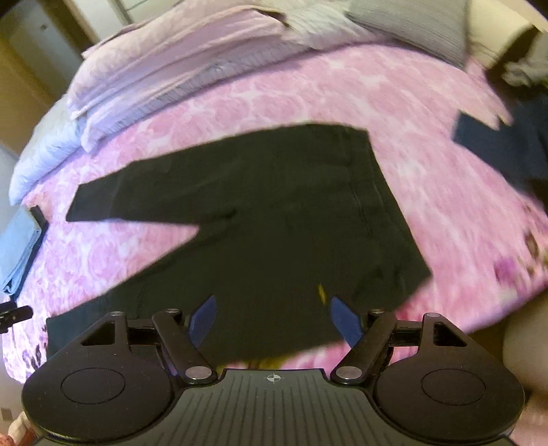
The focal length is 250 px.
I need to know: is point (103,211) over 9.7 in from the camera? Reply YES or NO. YES
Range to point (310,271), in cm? roughly 35.2 cm
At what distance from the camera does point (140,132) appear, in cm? roughly 64.5 cm
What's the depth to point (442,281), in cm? roughly 32.7 cm
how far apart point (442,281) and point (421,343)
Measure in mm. roughly 341 mm
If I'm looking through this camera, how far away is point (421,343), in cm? roughly 6.6 cm
